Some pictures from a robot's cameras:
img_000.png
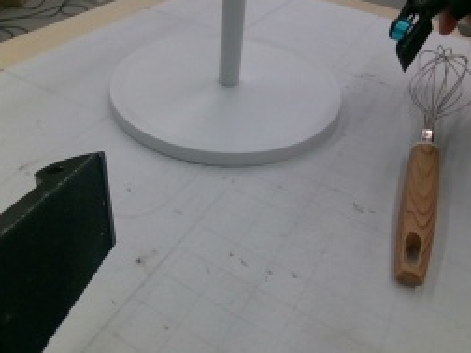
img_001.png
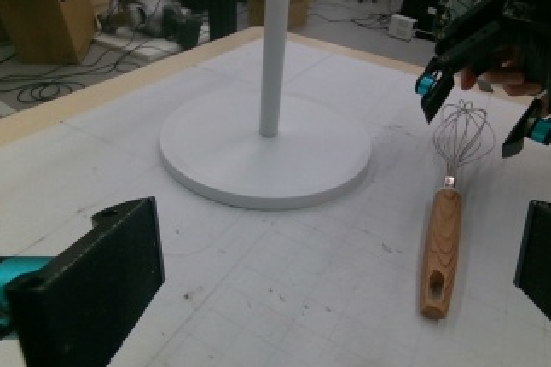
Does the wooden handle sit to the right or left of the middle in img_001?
Right
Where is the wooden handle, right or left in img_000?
Right
